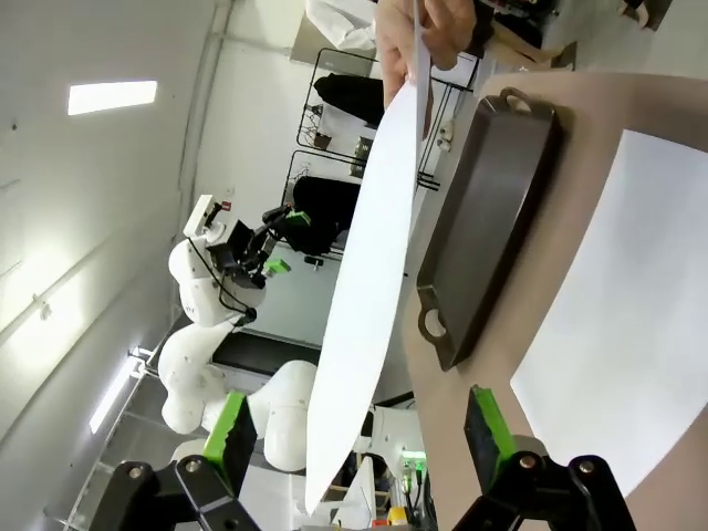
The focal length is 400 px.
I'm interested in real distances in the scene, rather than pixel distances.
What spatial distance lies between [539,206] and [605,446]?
0.975 ft

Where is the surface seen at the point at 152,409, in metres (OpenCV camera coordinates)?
(-2.129, 1.361, 3.673)

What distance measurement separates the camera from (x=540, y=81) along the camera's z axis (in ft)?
1.591

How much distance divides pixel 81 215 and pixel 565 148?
9.624ft

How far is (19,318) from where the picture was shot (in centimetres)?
178.7

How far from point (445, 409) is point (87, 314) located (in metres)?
3.102

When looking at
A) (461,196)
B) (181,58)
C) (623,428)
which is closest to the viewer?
(623,428)

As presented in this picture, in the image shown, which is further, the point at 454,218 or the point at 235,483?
the point at 454,218

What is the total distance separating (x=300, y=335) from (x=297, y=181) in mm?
2020

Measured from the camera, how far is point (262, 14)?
137.74 inches

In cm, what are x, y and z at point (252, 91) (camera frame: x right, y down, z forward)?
(-110.7, -203.6, 389.8)

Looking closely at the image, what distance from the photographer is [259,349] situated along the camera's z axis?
538.0cm

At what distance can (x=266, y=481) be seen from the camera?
1270mm

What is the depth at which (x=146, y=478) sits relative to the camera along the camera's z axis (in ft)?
0.269

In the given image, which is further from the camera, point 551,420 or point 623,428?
point 551,420

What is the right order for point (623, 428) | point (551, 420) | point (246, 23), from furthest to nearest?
point (246, 23), point (551, 420), point (623, 428)

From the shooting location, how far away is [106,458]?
2.968 m

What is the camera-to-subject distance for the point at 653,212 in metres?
0.262

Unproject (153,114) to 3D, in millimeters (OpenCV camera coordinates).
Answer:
(-1774, -1452, 2995)

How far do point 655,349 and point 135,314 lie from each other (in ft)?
14.168

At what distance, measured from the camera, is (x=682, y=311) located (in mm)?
217

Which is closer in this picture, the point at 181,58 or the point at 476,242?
the point at 476,242

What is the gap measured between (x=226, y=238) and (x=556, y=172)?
50.1 centimetres
